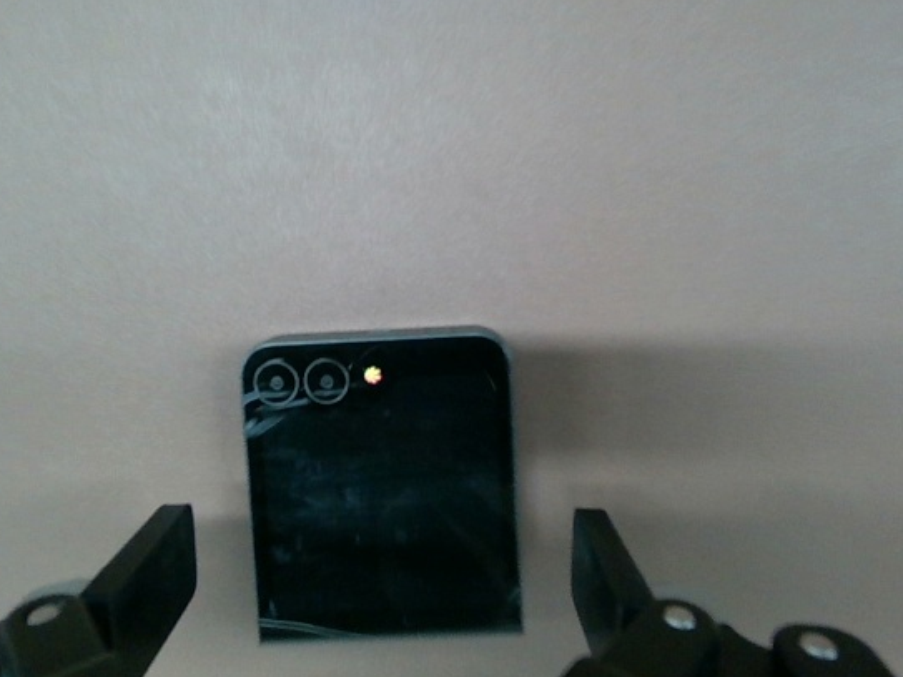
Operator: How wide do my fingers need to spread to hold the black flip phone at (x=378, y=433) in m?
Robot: 0.071 metres
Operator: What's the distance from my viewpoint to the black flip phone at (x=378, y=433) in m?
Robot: 0.173 metres
